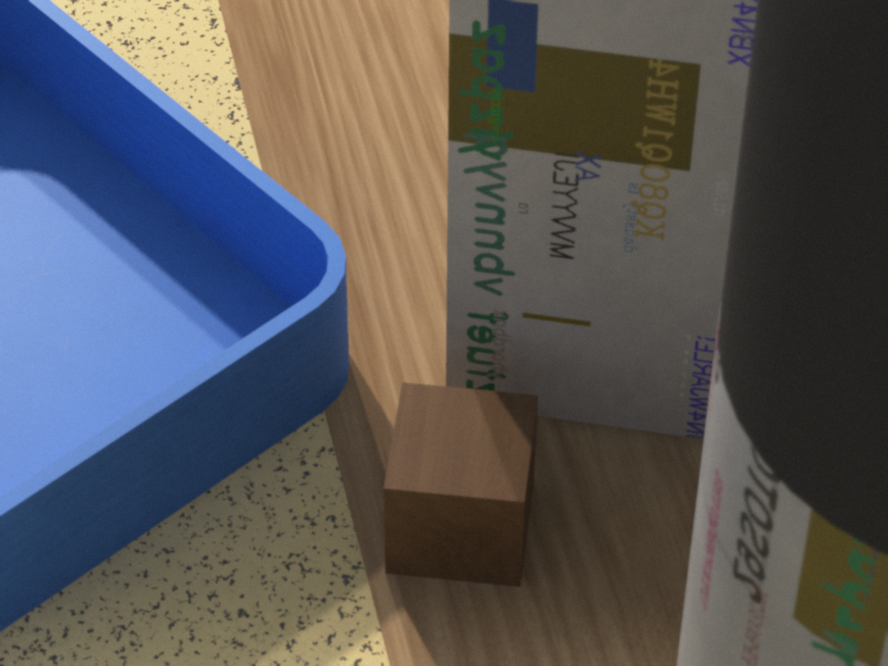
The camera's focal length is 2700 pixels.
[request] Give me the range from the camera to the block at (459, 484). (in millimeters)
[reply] The distance from the camera to the block at (459, 484) comes out to 547 mm.
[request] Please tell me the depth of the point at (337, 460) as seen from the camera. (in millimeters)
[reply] From the look of it, the point at (337, 460) is 589 mm from the camera.
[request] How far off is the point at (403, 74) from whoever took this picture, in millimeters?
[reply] The distance between the lens and the point at (403, 74) is 671 mm.
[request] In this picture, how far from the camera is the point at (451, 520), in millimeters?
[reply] The distance from the camera to the point at (451, 520) comes out to 552 mm.
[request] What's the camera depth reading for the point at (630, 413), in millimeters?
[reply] The range from the camera to the point at (630, 413) is 590 mm.
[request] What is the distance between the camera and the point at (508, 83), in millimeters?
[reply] Along the camera's viewing axis, the point at (508, 83) is 524 mm out.
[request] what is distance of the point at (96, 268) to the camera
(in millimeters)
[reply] The range from the camera to the point at (96, 268) is 622 mm.
